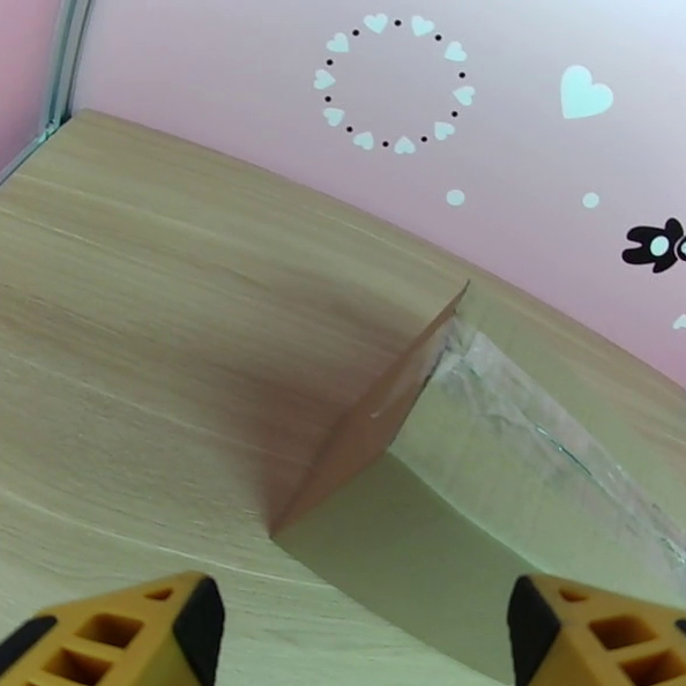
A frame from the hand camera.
Measured sideways from the fingers, the position of the box near (459, 484) is 38 mm right.
The approach depth from the fingertips to the box near (459, 484) is about 88 mm.
